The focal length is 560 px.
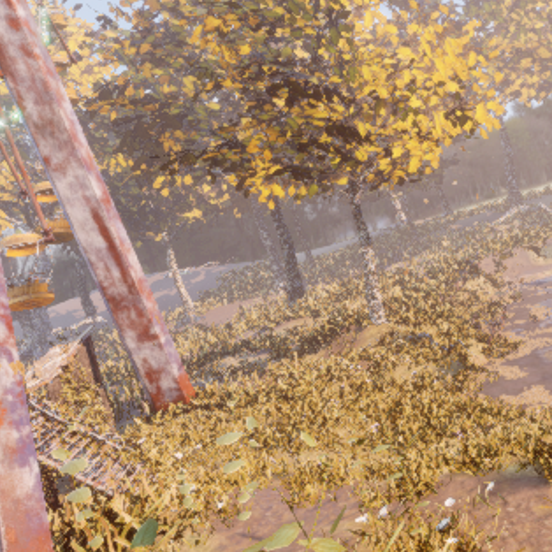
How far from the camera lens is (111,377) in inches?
1407

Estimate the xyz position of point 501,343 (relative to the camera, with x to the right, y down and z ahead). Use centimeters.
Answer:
(850, 250, 2025)

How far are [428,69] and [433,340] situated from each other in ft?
34.8

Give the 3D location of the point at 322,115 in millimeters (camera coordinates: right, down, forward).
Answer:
(1947, -6463, 21882)

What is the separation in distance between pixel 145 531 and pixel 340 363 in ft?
61.5

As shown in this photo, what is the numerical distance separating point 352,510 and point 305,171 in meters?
13.1

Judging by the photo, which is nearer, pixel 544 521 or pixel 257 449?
pixel 544 521

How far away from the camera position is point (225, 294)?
7439 centimetres

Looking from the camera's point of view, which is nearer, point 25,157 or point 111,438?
point 111,438

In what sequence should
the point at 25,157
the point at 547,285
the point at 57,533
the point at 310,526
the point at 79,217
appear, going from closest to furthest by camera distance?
1. the point at 310,526
2. the point at 57,533
3. the point at 79,217
4. the point at 547,285
5. the point at 25,157

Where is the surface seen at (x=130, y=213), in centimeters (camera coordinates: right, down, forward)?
(-1297, -611, 5488)

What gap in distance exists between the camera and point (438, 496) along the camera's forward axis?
1003 cm

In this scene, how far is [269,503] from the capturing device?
12371mm

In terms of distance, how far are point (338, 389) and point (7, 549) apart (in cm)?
1307

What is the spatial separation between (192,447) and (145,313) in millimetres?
5518

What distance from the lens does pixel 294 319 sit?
3759 centimetres

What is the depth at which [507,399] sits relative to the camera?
15.0m

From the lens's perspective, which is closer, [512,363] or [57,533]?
[57,533]

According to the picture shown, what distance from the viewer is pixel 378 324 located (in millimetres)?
25066

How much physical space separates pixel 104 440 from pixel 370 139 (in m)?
12.1

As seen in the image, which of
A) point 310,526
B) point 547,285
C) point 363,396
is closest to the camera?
point 310,526

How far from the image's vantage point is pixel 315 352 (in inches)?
1021

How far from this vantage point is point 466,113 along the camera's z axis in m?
21.4
